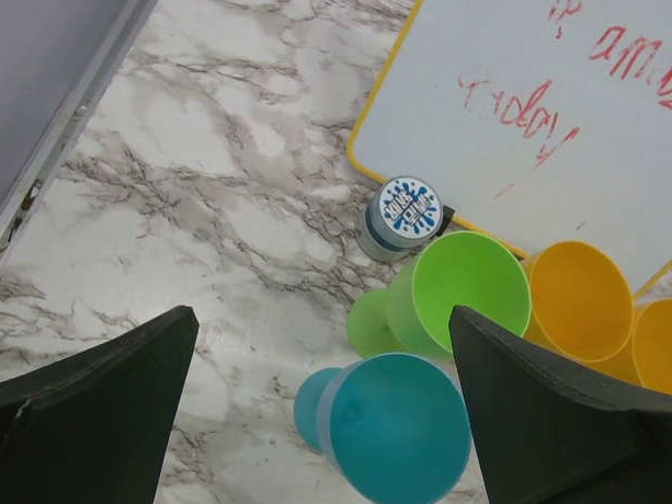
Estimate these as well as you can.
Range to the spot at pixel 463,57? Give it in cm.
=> 37.8 centimeters.
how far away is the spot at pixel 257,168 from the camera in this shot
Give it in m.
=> The depth is 0.440 meters.
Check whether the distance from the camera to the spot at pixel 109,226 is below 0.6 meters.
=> Yep.
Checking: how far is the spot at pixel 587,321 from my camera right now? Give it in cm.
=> Roughly 32.3 centimeters.
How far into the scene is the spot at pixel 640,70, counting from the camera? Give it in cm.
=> Approximately 35.8 centimeters.
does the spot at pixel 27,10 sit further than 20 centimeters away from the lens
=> Yep.
